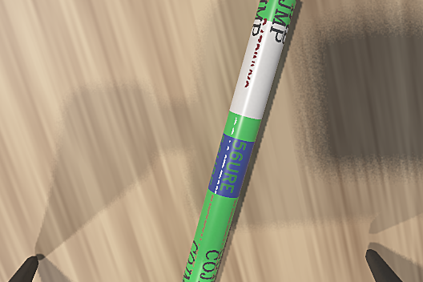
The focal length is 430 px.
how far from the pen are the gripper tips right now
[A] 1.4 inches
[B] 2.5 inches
A
